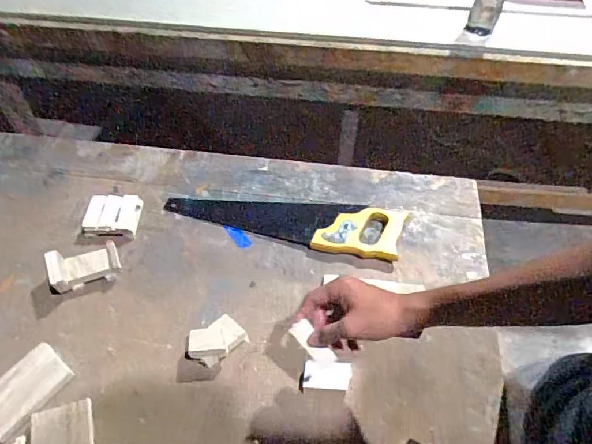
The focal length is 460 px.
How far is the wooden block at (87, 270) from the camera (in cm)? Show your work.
Opposite edges: (46, 274), (120, 260)
True span: about 11.6 cm
Span in the image = sqrt((120 - 46)^2 + (274 - 260)^2) = 75 px
Distance = focal length * true span / span in the image = 460 * 11.6 / 75 = 71.1 cm
